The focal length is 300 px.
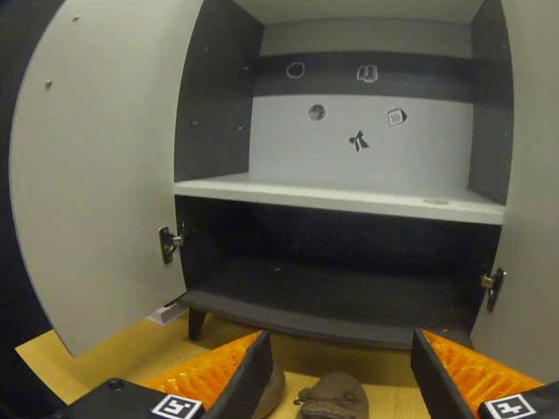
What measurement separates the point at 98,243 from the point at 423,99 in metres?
0.677

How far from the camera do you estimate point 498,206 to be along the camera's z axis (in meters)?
0.300

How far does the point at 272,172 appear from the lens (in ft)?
2.332

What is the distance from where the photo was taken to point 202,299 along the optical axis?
0.444m

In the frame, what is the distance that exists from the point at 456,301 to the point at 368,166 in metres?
0.381

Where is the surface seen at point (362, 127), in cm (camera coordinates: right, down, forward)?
(18.2, -21.2, 60.6)

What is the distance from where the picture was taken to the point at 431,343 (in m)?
0.111

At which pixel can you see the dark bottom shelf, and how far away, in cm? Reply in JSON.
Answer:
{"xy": [325, 303], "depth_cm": 43.7}

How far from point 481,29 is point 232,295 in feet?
2.459

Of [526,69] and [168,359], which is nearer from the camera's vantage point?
[526,69]

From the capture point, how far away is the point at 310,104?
64.0 cm

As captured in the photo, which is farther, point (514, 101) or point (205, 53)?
point (205, 53)

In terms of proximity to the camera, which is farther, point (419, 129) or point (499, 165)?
point (419, 129)

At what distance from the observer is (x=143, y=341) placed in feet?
1.526

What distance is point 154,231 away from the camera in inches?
15.99

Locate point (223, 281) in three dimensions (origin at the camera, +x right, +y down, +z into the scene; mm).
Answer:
(-108, 149, 516)

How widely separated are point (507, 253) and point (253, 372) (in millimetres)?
303

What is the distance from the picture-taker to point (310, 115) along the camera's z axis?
0.646 m
